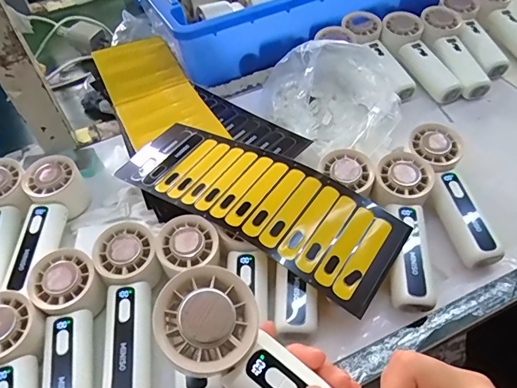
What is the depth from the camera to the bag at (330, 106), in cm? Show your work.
Edges: (260, 99), (400, 99)
Physical size across the view ≈ 16.9 cm
Size in pixels = 400 − 260 = 140 px
Focal length ≈ 420 px
Depth = focal length × physical size / size in pixels = 420 × 16.9 / 140 = 50.7 cm
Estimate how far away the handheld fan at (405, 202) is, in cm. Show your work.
Edges: (401, 147), (403, 308)
Physical size across the view ≈ 15.6 cm
Size in pixels = √((403 − 401)² + (308 − 147)²) = 161 px
Depth = focal length × physical size / size in pixels = 420 × 15.6 / 161 = 40.7 cm
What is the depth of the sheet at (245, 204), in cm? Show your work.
Edges: (149, 142), (384, 279)
Physical size across the view ≈ 27.8 cm
Size in pixels = √((384 − 149)² + (279 − 142)²) = 272 px
Depth = focal length × physical size / size in pixels = 420 × 27.8 / 272 = 42.9 cm
